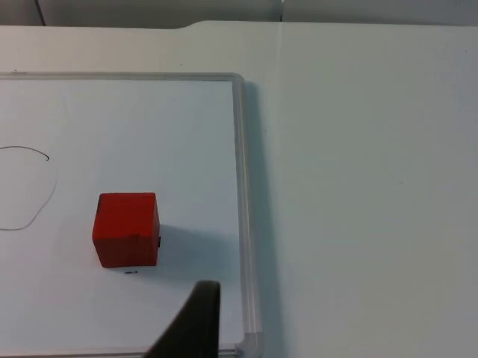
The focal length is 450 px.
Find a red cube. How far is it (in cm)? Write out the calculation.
Position in the image: (126, 228)
Edges: (125, 193), (126, 266)
Apparent span = √((126 − 125)² + (266 − 193)²) = 73 px
Physical span ≈ 6.6 cm
Depth = focal length × physical span ÷ apparent span = 450 × 6.6 ÷ 73 = 40.7 cm
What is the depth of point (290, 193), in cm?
49.2
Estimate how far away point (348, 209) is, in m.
0.478
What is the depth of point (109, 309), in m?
0.393
